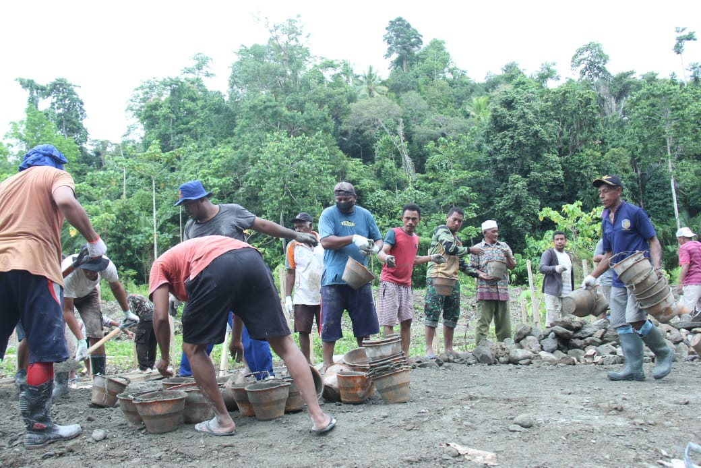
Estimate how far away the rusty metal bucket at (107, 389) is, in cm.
440.6
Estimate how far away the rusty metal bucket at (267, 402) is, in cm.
377.0
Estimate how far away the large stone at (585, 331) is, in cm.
692.2
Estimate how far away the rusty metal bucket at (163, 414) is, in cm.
353.7
